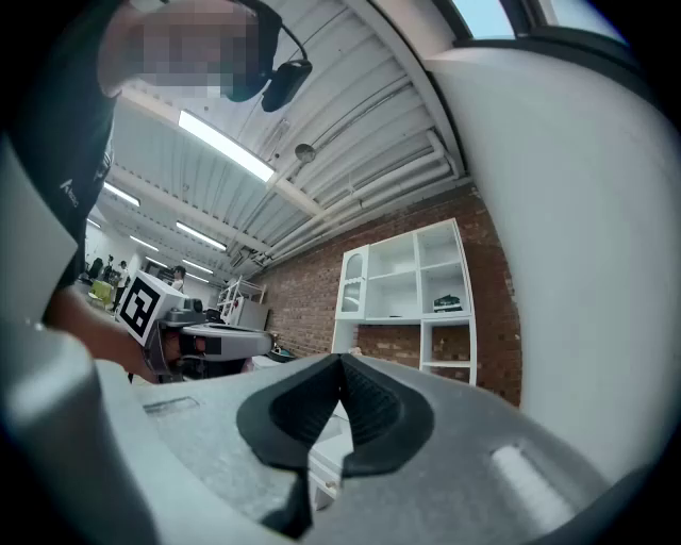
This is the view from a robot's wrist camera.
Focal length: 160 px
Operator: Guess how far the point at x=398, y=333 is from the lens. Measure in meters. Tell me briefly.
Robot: Maybe 1.29 metres.
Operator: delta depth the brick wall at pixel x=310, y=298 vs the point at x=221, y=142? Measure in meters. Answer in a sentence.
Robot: My estimate is 1.24 metres.
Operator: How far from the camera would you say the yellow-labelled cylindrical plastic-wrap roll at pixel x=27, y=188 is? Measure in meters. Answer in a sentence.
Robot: I don't see the yellow-labelled cylindrical plastic-wrap roll anywhere in the frame.
